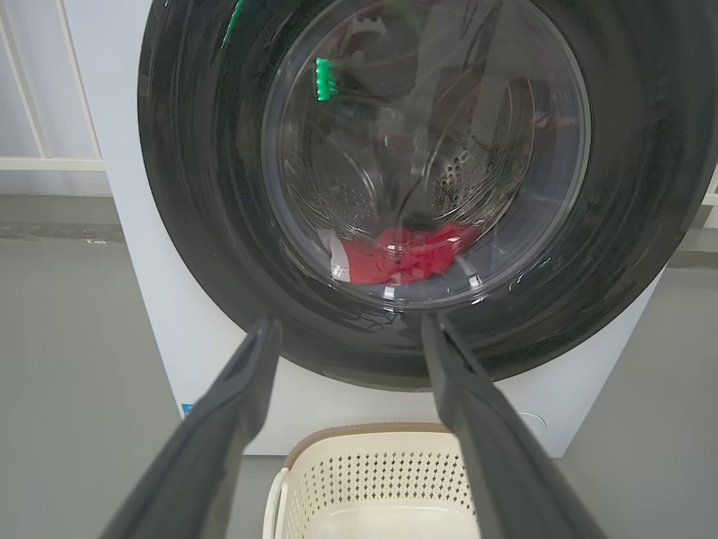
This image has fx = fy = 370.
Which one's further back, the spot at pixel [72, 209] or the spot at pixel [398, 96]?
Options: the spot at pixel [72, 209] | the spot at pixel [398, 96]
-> the spot at pixel [72, 209]
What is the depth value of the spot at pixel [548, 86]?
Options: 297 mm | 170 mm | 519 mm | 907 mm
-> 297 mm
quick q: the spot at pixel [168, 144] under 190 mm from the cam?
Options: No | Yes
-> No
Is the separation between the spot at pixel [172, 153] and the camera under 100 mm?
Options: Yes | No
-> No
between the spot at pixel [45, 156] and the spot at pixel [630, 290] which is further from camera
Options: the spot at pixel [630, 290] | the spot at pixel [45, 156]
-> the spot at pixel [45, 156]
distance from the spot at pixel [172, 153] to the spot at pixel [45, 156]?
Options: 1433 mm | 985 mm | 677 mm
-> 985 mm
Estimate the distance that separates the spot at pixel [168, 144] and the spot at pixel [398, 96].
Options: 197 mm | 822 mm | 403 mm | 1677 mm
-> 197 mm
